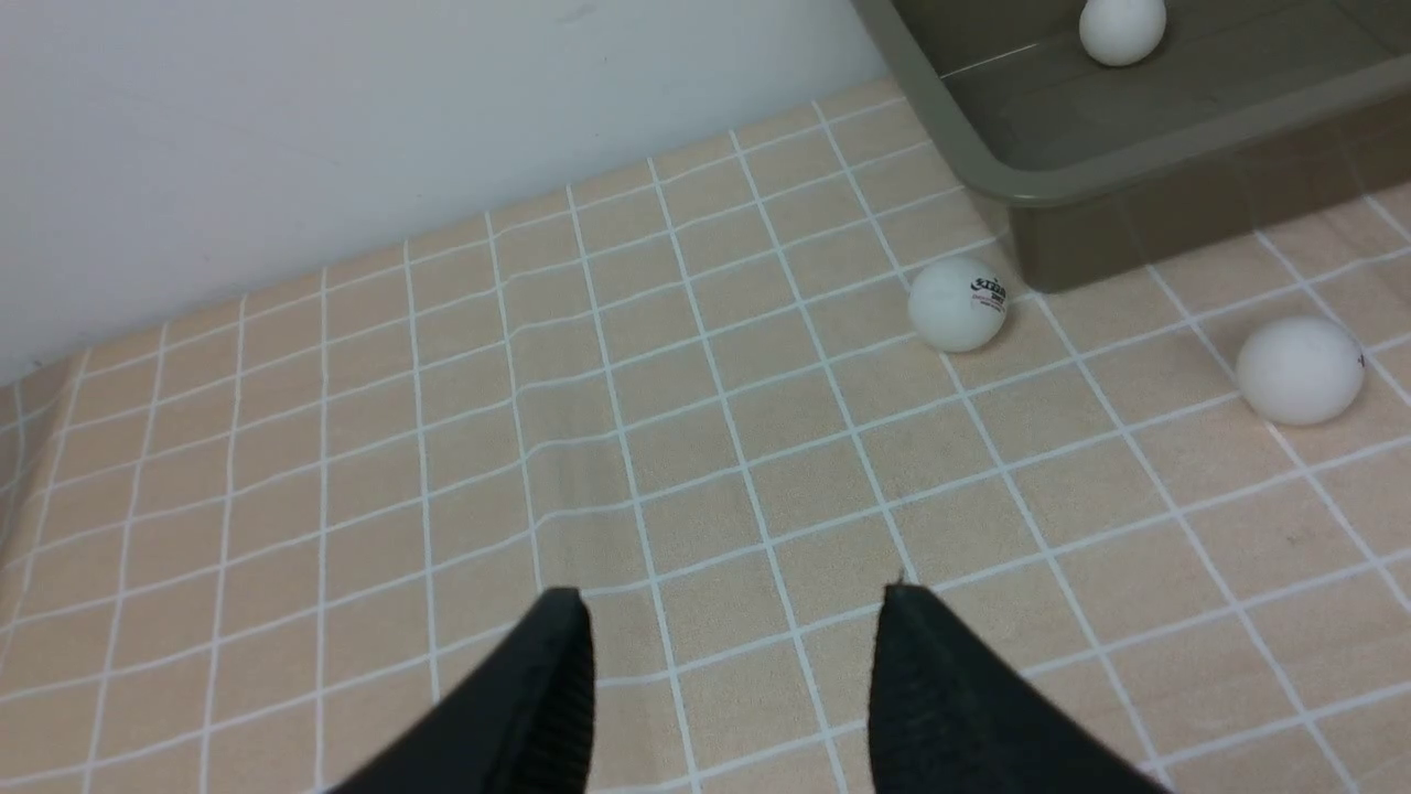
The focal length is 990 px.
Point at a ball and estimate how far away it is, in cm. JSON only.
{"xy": [1301, 365], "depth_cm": 34.4}
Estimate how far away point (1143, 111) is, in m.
0.482
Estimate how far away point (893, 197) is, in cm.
48.7
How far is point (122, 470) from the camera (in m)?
0.492
